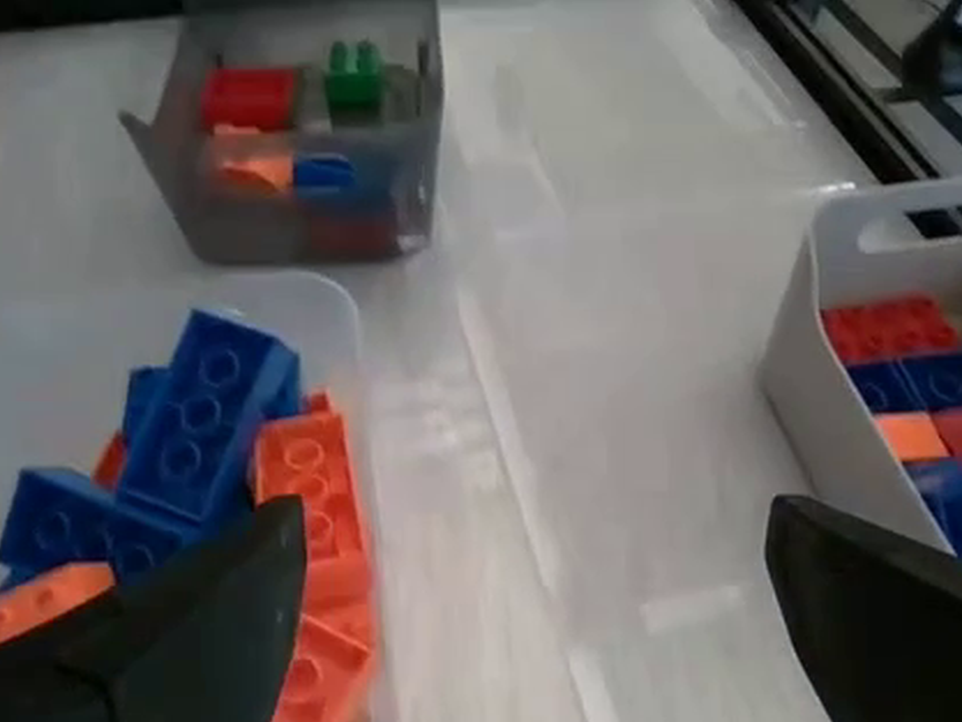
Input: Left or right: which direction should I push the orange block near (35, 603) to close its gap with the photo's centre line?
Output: right
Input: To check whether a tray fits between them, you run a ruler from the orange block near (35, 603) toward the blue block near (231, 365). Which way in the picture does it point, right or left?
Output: right
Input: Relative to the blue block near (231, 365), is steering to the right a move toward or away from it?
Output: away from
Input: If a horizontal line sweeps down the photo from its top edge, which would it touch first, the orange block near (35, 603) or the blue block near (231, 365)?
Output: the blue block
